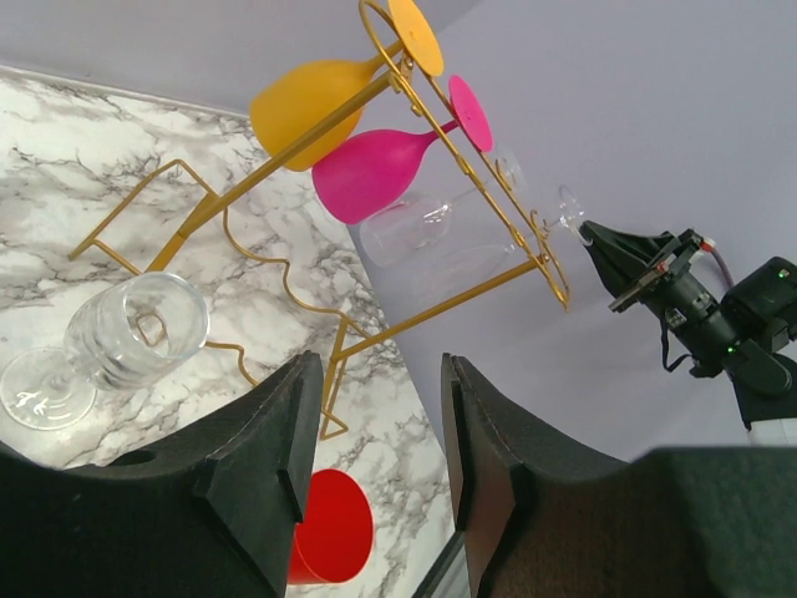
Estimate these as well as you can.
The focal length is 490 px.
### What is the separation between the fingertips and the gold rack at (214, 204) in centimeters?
38.1

